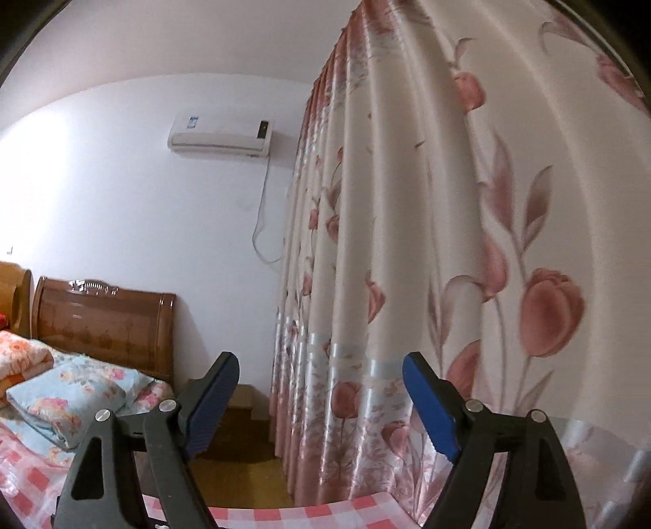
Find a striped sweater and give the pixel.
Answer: not in the image
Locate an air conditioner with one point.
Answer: (220,136)
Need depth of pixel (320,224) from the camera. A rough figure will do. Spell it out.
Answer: eighty-eight centimetres
